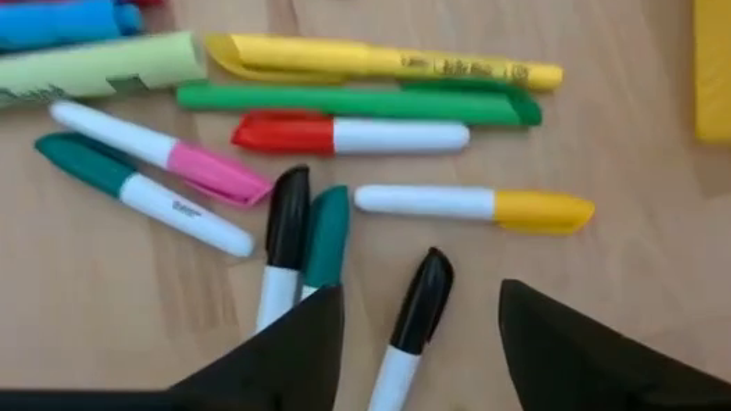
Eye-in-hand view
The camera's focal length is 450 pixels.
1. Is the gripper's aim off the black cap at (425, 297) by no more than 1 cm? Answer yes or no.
no
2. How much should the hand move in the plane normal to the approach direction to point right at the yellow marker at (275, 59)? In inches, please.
1.9 in to the left, 2.1 in up
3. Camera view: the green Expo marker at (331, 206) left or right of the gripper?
left
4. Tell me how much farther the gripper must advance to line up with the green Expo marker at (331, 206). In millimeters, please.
58 mm
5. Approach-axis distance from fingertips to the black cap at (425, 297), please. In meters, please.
0.043 m
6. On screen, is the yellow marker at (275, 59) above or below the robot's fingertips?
above
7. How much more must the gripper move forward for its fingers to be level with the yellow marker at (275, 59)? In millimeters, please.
82 mm
